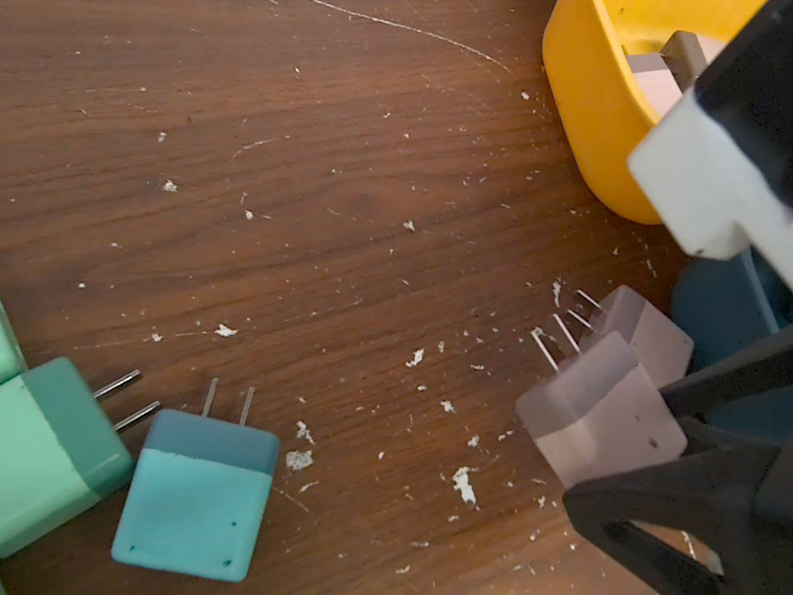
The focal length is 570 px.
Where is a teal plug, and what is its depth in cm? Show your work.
Location: (195, 498)
Endpoints: (139, 463), (267, 499)
Span in pixels = √((267 − 139)² + (499 − 463)²) = 133 px
True span ≈ 4.1 cm
Distance = focal length × true span ÷ span in pixels = 570 × 4.1 ÷ 133 = 17.6 cm
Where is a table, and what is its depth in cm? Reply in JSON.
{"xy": [71, 47], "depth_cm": 25.2}
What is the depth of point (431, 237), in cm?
27.9
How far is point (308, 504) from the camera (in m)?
0.218
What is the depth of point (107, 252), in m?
0.226
